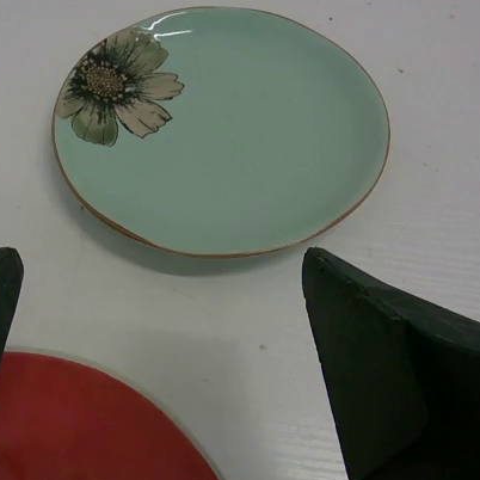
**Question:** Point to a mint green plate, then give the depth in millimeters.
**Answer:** (233, 141), 286 mm

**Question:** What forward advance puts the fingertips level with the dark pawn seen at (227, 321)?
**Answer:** not visible

